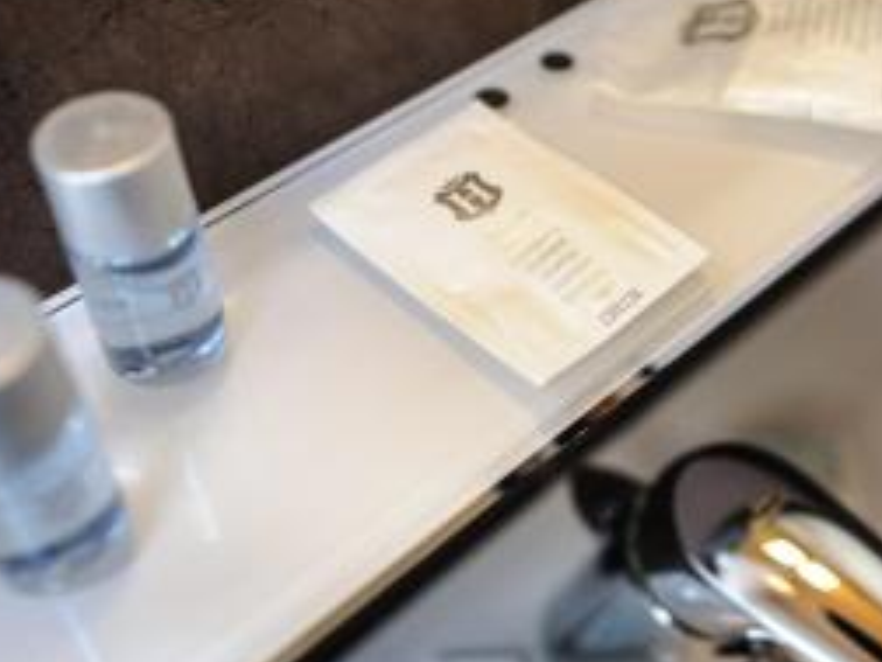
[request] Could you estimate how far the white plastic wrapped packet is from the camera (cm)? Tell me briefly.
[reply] Somewhere near 36.7 centimeters.
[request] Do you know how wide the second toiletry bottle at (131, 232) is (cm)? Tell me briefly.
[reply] Close to 2.5 centimeters.
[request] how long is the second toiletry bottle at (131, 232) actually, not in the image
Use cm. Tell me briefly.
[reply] I'd put the second toiletry bottle at (131, 232) at 5.4 centimeters.
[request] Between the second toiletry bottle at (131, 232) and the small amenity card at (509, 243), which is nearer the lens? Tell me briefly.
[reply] The nearer one is the second toiletry bottle.
